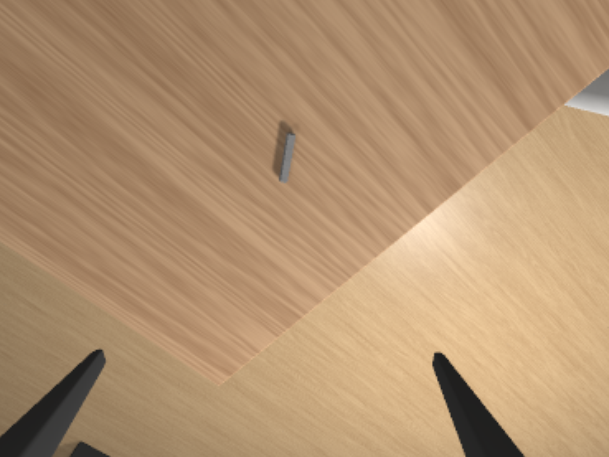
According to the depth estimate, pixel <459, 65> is 1.1 ft from the camera.
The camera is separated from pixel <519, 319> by 4.3 ft.
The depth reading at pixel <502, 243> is 4.0 ft.
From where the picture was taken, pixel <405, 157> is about 1.3 ft away.
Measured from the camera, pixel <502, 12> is 1.1 ft away.
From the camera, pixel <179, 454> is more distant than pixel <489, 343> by 1.2 ft.
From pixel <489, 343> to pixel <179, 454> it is 4.8 ft.
